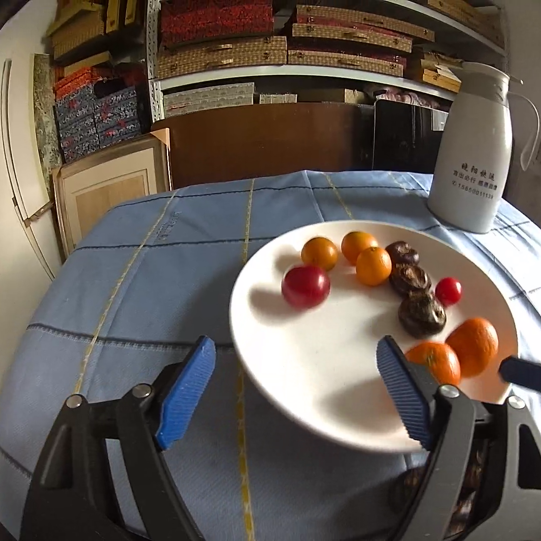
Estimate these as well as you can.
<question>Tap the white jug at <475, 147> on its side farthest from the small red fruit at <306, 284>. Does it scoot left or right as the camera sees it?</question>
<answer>left</answer>
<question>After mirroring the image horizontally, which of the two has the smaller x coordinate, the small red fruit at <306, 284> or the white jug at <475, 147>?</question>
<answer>the white jug</answer>
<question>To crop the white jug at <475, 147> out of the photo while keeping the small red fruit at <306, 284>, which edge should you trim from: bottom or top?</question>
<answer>top</answer>
